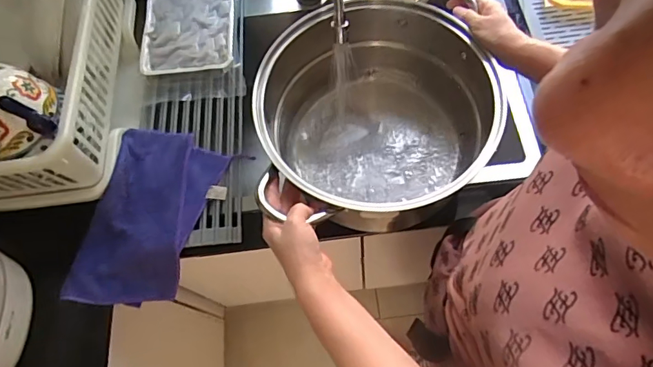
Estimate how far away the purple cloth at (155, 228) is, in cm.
71.0
